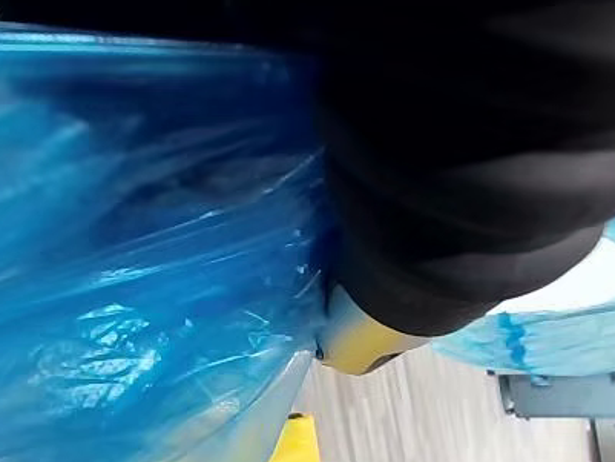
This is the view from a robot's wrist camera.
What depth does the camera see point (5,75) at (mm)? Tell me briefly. The depth is 76 mm.
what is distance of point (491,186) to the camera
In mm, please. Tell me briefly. Estimated at 73 mm.
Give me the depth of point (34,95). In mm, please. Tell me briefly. Looks like 82 mm.
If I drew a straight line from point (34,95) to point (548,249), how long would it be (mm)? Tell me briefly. It comes to 94 mm.
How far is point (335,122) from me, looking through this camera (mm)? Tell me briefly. The depth is 89 mm.
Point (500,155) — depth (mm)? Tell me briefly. Close to 73 mm.
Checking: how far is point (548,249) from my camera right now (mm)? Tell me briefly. It's roughly 86 mm from the lens.
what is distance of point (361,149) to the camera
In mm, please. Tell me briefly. About 85 mm.
